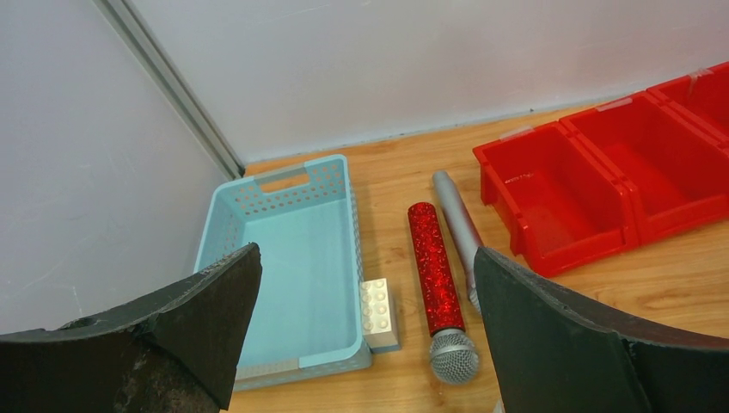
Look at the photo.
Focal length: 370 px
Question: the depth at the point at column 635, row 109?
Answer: It's roughly 0.486m from the lens.

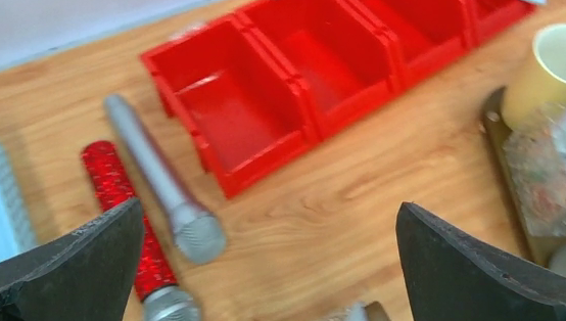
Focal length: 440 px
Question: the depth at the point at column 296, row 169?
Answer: It's roughly 0.499m from the lens.

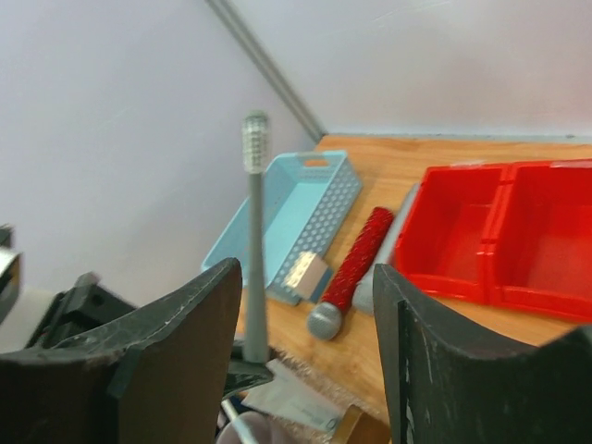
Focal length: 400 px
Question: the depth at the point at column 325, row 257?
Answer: It's roughly 0.706m from the lens.

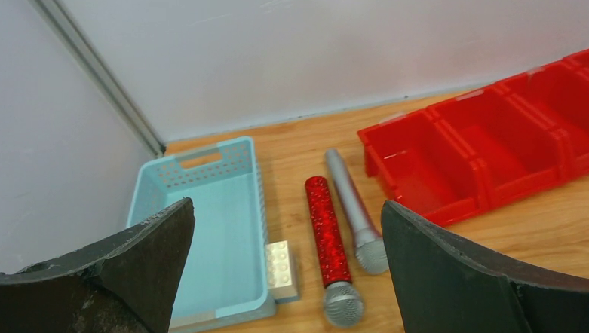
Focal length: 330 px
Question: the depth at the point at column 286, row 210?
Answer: It's roughly 0.551m from the lens.

